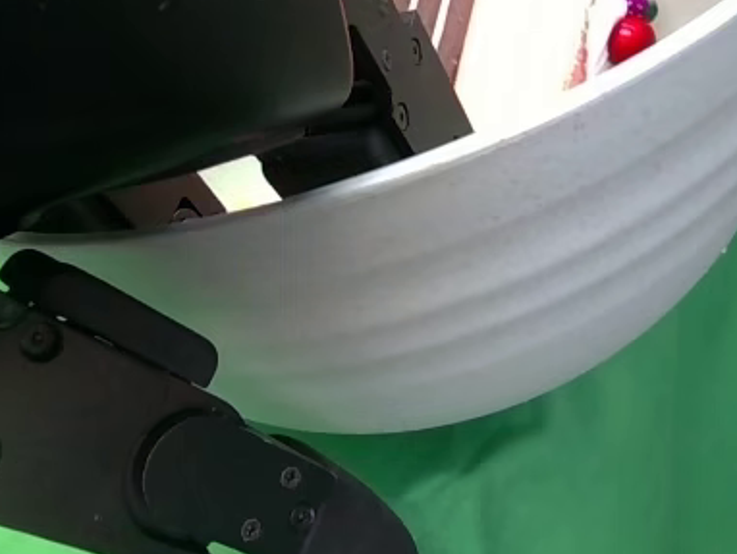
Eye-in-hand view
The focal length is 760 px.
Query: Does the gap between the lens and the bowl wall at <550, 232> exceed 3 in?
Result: yep
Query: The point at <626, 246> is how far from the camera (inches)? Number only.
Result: 4.6
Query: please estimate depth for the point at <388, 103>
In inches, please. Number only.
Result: 5.3
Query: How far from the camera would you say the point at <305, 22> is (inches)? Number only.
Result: 3.7
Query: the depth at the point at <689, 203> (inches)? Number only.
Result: 4.7
